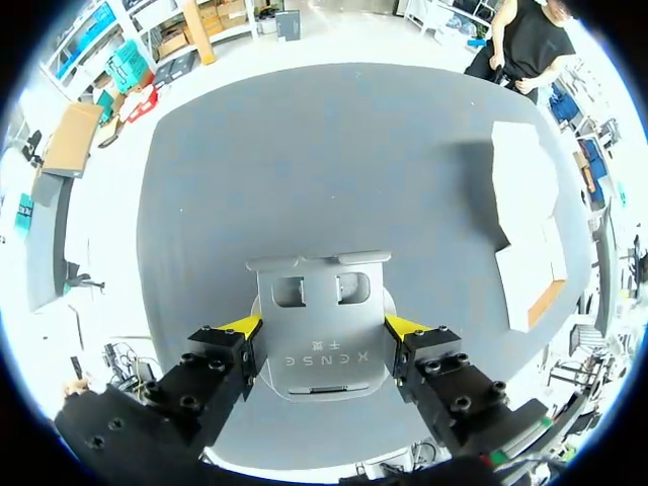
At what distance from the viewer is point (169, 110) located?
0.970ft

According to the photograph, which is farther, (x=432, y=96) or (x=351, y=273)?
(x=432, y=96)

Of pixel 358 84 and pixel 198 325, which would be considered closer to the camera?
pixel 198 325

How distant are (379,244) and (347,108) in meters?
0.218

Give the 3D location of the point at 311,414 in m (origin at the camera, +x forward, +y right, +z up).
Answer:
(0.210, -0.019, -0.233)

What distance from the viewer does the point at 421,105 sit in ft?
0.996

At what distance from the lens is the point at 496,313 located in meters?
0.240

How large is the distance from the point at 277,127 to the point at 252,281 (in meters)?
0.223

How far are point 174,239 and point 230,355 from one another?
25.6 cm

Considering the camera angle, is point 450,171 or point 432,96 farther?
point 432,96

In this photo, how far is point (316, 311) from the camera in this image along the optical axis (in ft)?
0.313

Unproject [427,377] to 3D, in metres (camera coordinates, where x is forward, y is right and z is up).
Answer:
(0.054, 0.034, -0.046)

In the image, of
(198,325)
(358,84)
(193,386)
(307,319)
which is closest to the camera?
(193,386)

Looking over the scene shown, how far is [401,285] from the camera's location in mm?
247

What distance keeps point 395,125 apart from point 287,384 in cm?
34.8

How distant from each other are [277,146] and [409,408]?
419mm

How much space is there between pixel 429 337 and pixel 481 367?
1.002 ft

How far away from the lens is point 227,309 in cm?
23.4

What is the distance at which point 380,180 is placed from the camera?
27.1 centimetres

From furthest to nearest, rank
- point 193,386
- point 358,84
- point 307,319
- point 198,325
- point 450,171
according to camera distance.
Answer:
point 358,84
point 450,171
point 198,325
point 307,319
point 193,386

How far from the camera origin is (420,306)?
0.242m

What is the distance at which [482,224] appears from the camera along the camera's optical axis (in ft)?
0.872

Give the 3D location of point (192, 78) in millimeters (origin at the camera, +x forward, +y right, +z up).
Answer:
(321, -311, 373)
